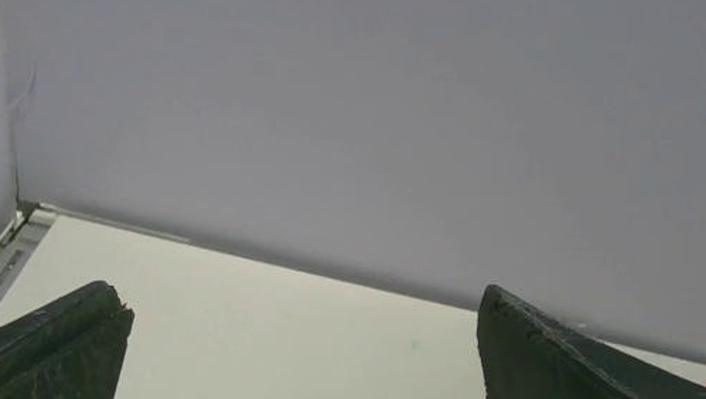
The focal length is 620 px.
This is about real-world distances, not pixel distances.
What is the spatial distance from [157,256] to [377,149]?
0.940 feet

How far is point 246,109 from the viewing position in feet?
2.080

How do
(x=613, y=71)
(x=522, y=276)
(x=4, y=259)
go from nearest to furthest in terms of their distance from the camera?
(x=613, y=71) → (x=4, y=259) → (x=522, y=276)

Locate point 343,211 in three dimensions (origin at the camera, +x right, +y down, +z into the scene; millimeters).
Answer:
(-13, 14, 707)

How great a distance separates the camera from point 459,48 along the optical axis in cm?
57.4

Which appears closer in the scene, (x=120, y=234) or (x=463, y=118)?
(x=463, y=118)

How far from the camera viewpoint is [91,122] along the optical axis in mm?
660

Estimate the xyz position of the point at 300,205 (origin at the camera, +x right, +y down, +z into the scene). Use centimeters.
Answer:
(-6.1, 0.8, 70.7)

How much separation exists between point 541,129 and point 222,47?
1.056 feet

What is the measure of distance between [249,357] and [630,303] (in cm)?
46.4

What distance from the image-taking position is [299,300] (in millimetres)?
710

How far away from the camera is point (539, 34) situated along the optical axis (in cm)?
55.9

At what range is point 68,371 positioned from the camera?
0.111m

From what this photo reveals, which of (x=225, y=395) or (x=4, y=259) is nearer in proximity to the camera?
(x=225, y=395)

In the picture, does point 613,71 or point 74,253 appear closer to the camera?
point 613,71

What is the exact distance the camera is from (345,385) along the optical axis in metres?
0.630

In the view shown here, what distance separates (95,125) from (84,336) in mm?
601

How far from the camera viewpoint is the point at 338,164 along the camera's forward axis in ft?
2.186

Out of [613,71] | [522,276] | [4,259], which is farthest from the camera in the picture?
[522,276]

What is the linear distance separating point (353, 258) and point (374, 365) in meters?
0.143

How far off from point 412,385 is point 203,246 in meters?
0.306

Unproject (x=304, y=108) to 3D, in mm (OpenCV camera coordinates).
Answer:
(-50, -92, 627)

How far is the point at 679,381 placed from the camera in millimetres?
89
